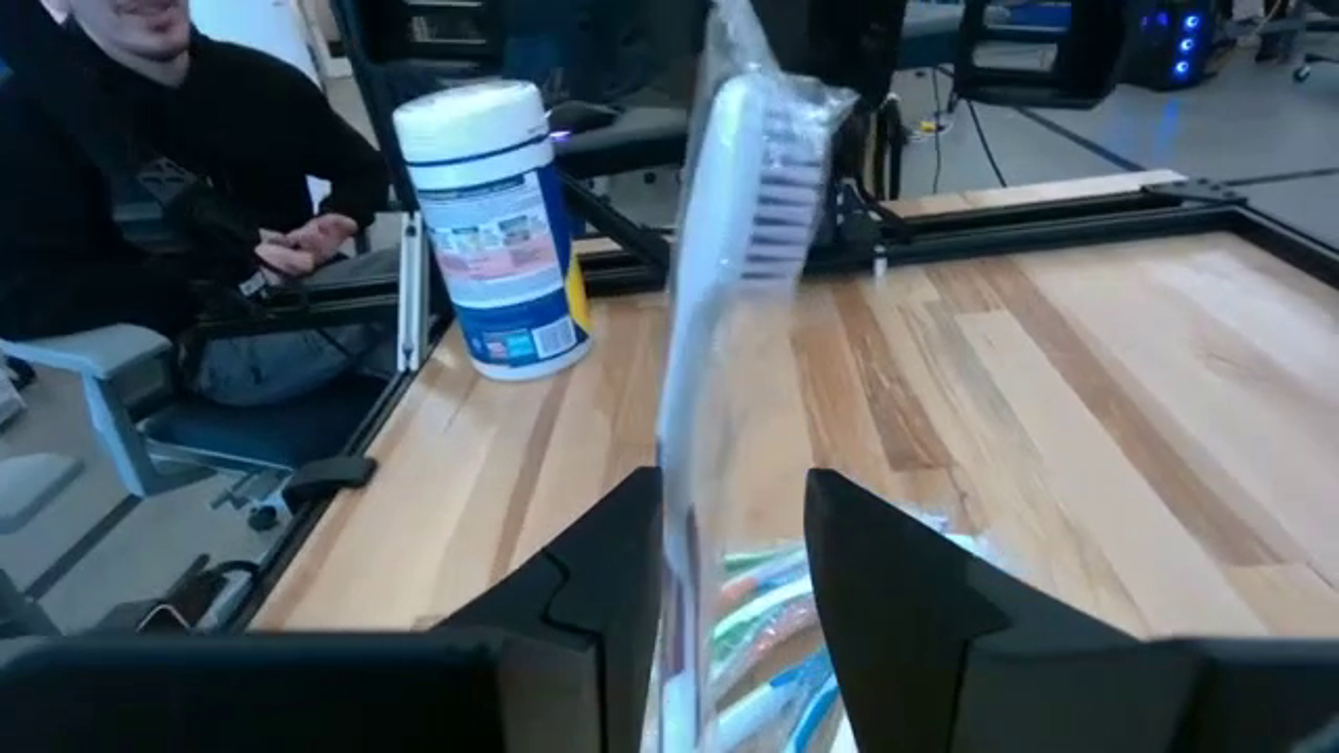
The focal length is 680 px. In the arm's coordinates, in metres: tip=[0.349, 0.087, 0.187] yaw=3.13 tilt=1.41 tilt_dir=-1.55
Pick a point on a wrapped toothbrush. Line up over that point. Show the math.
Wrapped toothbrush: pixel (720, 272)
Spot straight below the gripper: (736, 496)
Error right in the picture ≈ 0.002 m
Error up in the picture ≈ 0.003 m
Picture right, in the arm's axes = (cos(yaw), sin(yaw)) = (cos(3.13), sin(3.13)) = (-1.000, 0.012)
Picture up, in the arm's axes = (-sin(yaw), cos(yaw)) = (-0.012, -1.000)
Move = error right · picture right + error up · picture up = 0.002 · (-1.000, 0.012) + 0.003 · (-0.012, -1.000) = (-0.002, -0.003) m
Target = tip + move = (0.349, 0.087) + (-0.002, -0.003) = (0.347, 0.084) m
Distance to move = √((-0.002)² + (-0.003)²) = 0.004 m
Lined up to begin with (within 0.02 m)? 0.004 < 0.02, so yes
